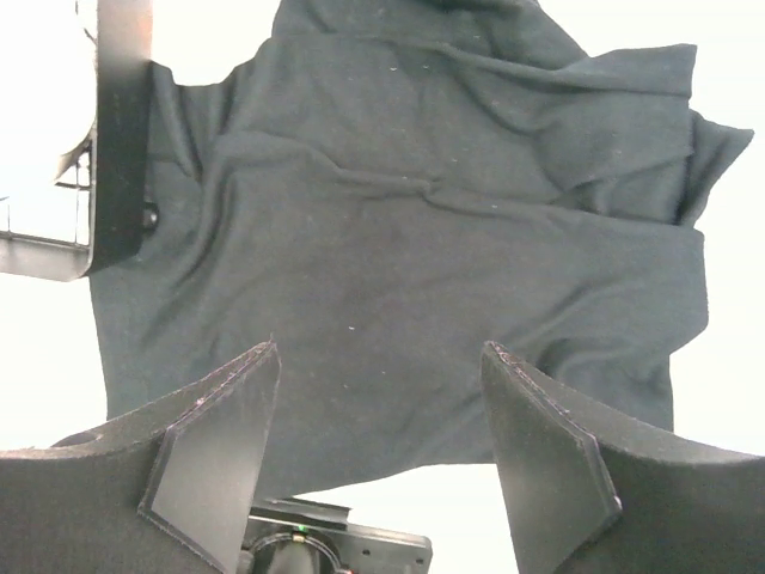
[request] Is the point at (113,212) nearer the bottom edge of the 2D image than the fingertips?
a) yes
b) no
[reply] b)
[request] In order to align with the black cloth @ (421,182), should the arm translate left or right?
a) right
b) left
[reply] a)
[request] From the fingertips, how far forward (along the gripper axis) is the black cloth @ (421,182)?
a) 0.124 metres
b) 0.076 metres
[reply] a)
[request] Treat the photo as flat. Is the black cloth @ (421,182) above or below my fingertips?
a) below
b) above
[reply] b)
